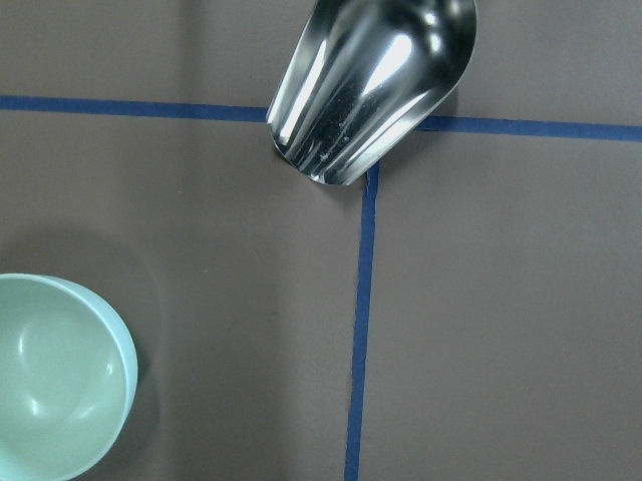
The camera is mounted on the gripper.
**What distance separates the point at (x=171, y=435) from the point at (x=550, y=374)? (Unit: centimetres) Reply in plain English.**
As the crow flies, the point at (x=171, y=435) to the point at (x=550, y=374) is 27.8 cm.

**What's the z-distance of the point at (x=171, y=435) from the camera? (Unit: centimetres) Reply in plain English.**
The point at (x=171, y=435) sits 34.5 cm from the camera.

**Range to the point at (x=244, y=292)? (Unit: centimetres) Reply in plain English.**
Looking through the camera, the point at (x=244, y=292) is about 33.1 cm away.

**How far is the point at (x=465, y=142) from me, looking through this camera? (Unit: centimetres) Reply in plain English.**
The distance between the lens and the point at (x=465, y=142) is 31.3 cm.

**What is the distance between the camera and the point at (x=117, y=186)? (Unit: centimetres) Reply in plain English.**
In this image, the depth of the point at (x=117, y=186) is roughly 33.0 cm.

**The point at (x=320, y=215) and the point at (x=117, y=186): distance? (Unit: centimetres) Reply in plain English.**
As the crow flies, the point at (x=320, y=215) to the point at (x=117, y=186) is 14.6 cm.

**please estimate depth for the point at (x=159, y=306)
(Unit: centimetres) Reply in plain English.**
The camera's distance to the point at (x=159, y=306) comes out to 33.7 cm.

